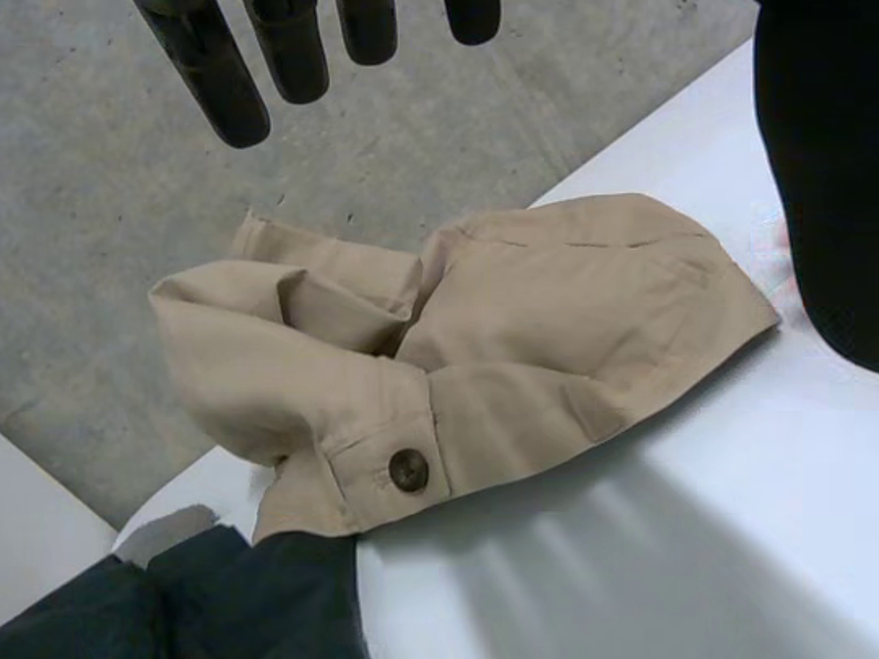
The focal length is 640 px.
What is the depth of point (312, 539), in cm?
31.8
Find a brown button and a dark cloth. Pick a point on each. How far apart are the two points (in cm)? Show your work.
Brown button: at (407, 469), depth ≈ 26.9 cm
Dark cloth: at (216, 612), depth ≈ 28.9 cm
Offset in the image plane ≈ 11.5 cm
Depth offset = 28.9 − 26.9 = 2.0 cm
Total distance = √(offset in the image plane² + depth offset²) = √(11.5² + 2.0²) = 11.7 cm
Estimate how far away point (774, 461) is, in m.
0.227
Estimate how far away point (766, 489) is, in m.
0.220
